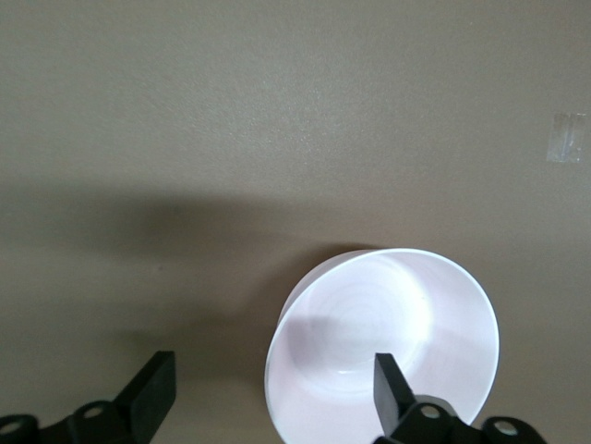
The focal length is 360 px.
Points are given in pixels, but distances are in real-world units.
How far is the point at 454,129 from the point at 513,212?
0.065 metres

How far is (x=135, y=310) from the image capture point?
0.611ft

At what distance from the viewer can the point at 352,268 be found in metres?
0.200

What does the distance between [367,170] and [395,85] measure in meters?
0.047

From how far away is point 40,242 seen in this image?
6.74 inches

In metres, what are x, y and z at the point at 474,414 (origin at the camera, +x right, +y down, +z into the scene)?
(0.091, 0.098, 0.184)

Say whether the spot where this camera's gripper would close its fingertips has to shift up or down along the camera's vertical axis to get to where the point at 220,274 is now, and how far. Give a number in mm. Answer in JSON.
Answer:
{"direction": "up", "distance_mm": 37}

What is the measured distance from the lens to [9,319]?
17.5 cm

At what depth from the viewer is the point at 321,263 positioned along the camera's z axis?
20.0cm

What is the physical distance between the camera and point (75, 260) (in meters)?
0.176

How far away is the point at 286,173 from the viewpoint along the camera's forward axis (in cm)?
18.7

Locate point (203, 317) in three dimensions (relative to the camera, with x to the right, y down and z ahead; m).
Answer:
(-0.051, 0.050, 0.194)

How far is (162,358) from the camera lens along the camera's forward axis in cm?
14.2

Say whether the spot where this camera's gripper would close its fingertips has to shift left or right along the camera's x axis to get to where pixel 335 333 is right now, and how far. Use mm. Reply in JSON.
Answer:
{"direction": "right", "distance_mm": 32}

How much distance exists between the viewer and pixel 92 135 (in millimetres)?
167

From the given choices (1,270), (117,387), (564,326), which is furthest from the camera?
(564,326)

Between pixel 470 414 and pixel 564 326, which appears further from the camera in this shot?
pixel 564 326

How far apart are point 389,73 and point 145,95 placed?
0.403 feet

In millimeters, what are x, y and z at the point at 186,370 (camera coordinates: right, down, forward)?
(-62, 80, 198)

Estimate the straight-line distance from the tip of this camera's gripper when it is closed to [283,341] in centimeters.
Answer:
3.0

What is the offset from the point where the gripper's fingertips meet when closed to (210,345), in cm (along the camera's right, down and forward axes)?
(-3.8, 0.4, 3.3)

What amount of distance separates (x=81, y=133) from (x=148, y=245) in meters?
0.061

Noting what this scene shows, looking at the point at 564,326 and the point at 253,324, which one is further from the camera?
the point at 564,326

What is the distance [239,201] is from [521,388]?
0.226m

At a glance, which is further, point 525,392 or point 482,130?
point 525,392

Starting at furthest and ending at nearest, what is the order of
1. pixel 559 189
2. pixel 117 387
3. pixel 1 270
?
pixel 559 189
pixel 117 387
pixel 1 270
